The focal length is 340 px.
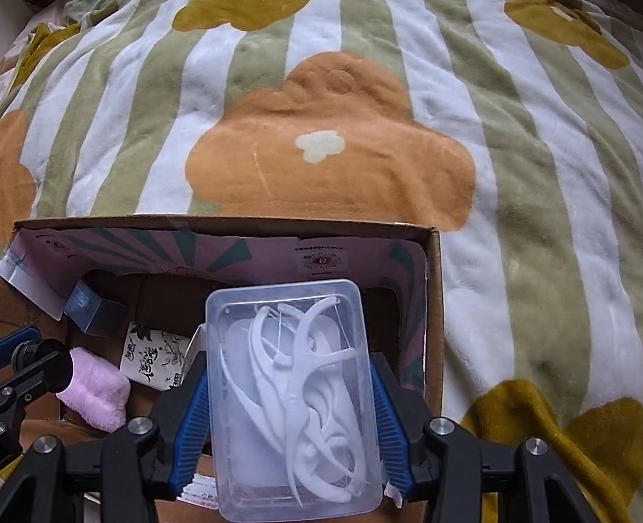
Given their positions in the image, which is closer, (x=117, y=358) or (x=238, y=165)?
(x=117, y=358)

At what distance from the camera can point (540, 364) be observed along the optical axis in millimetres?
193

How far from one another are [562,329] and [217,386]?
0.761 feet

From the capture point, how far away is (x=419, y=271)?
0.174 m

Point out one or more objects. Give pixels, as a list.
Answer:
- clear floss-pick case [291,395]

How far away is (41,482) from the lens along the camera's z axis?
0.133 ft

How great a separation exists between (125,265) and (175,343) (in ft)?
0.273

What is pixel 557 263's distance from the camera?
0.728 feet

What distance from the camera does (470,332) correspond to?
0.716ft

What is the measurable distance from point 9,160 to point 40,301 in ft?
1.012

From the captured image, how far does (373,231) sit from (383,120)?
193 mm

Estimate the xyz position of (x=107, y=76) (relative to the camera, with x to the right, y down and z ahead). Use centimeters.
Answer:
(-31.0, -28.5, 37.0)

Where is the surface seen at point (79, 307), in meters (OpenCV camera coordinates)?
(-0.201, 0.037, 0.226)

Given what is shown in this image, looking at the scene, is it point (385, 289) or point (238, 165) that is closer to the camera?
point (385, 289)

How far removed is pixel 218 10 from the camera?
1.372 ft

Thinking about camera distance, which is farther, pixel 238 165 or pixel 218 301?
pixel 238 165

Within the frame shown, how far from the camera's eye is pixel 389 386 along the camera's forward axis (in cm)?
9.7

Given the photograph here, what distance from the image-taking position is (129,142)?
1.165 feet
